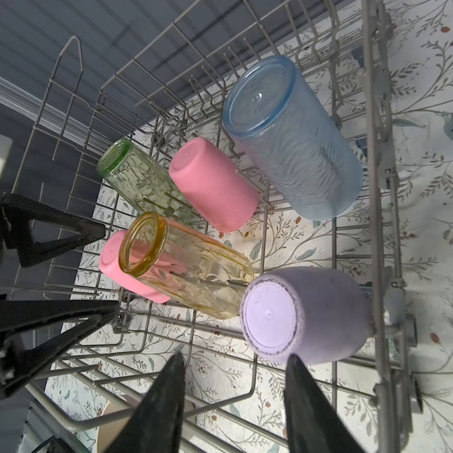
How far from the camera would you say the pink cup at (205, 175) is?
(1) 593 millimetres (2) 142 millimetres (3) 290 millimetres (4) 70 millimetres
-> 3
Which side would I find the pink cup at (205, 175) on relative to my fingers, left or right?
(1) left (2) right
-> 1
